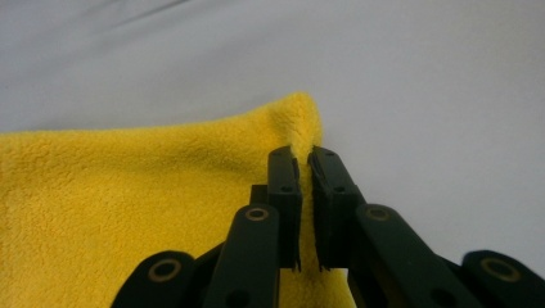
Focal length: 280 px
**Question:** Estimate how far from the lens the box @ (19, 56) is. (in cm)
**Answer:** No box in view

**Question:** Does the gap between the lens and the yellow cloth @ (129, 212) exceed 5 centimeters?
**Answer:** Yes

